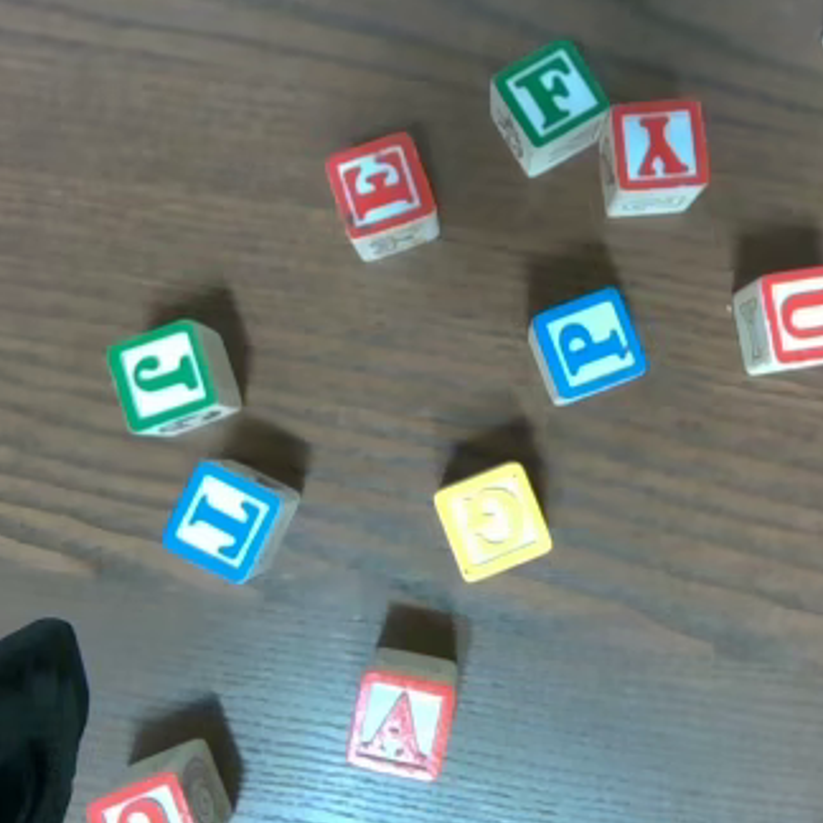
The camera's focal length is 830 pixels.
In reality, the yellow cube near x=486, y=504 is 1.2 inches wide.
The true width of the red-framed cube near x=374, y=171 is 1.2 inches.
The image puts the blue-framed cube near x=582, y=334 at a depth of 10.4 inches.
